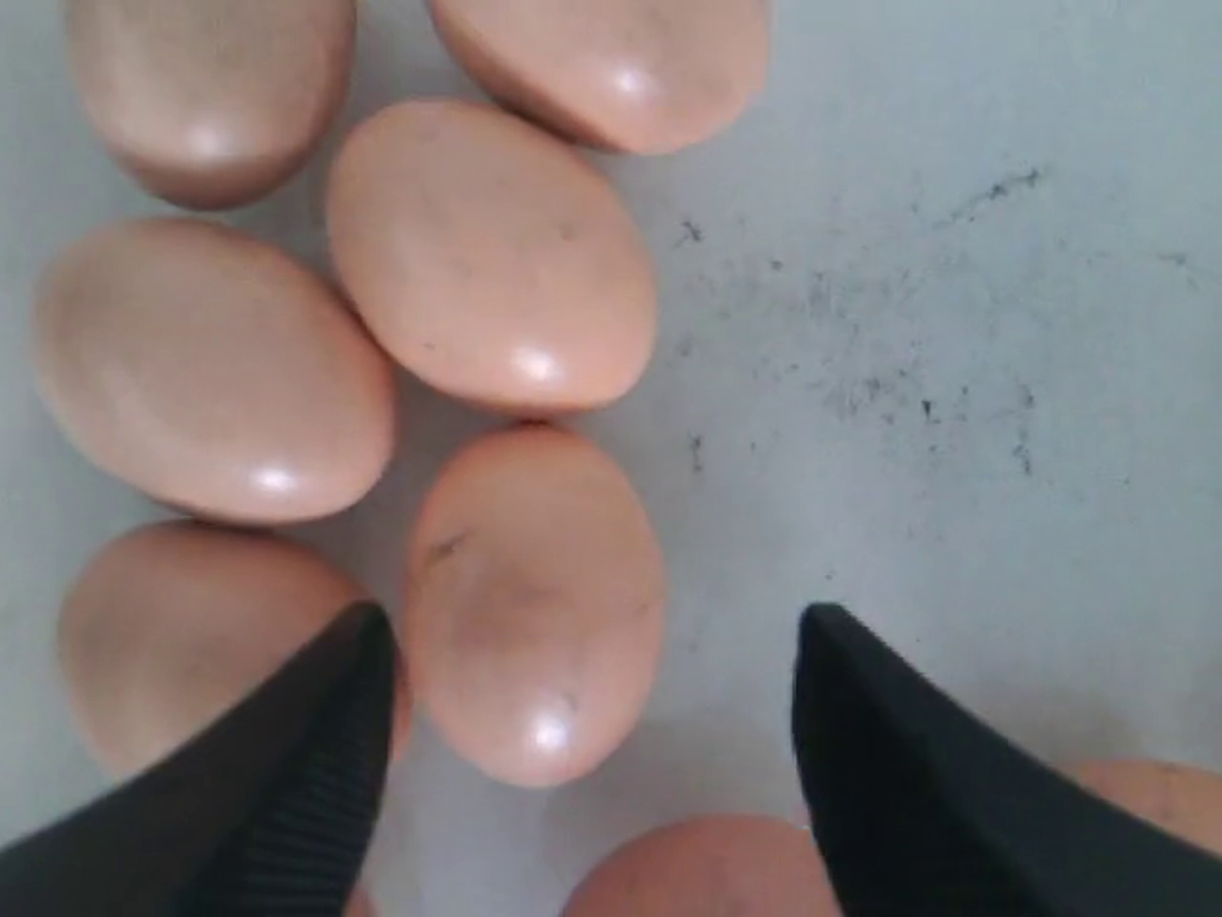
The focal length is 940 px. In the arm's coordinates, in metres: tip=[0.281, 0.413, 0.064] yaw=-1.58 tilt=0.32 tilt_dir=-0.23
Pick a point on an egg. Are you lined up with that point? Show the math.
Egg: at (493, 266)
Going straight down, the gripper lands at: (591, 625)
Error right in the image ≈ -0.015 m
Error up in the image ≈ 0.053 m
Image right, in the arm's axes = (cos(yaw), sin(yaw)) = (cos(-1.58), sin(-1.58)) = (-0.009, -1.000)
Image up, in the arm's axes = (-sin(yaw), cos(yaw)) = (1.000, -0.009)
Move = error right · image right + error up · image up = -0.015 · (-0.009, -1.000) + 0.053 · (1.000, -0.009) = (0.053, 0.015) m
New position = tip + move = (0.281, 0.413) + (0.053, 0.015) = (0.334, 0.428) m
Distance to move = √(0.053² + 0.015²) = 0.055 m
Lined up (within 0.02 m)? 0.055 ≥ 0.02, so no
